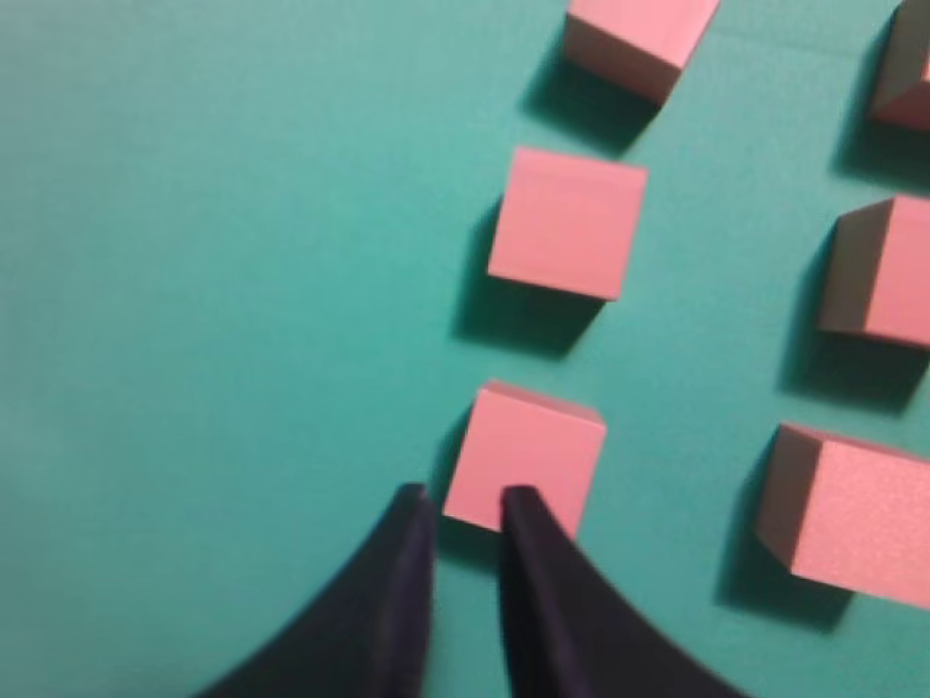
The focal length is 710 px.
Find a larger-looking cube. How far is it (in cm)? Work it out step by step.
Pixel: (859, 509)
Opposite edges: (836, 586), (870, 444)
Size in pixels = √((870 − 836)² + (586 − 444)²) = 146 px
True size ≈ 3.1 cm
Distance = focal length × true size ÷ size in pixels = 710 × 3.1 ÷ 146 = 15.1 cm
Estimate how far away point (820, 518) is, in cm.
15.6
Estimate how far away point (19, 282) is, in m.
0.201
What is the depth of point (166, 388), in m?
0.197
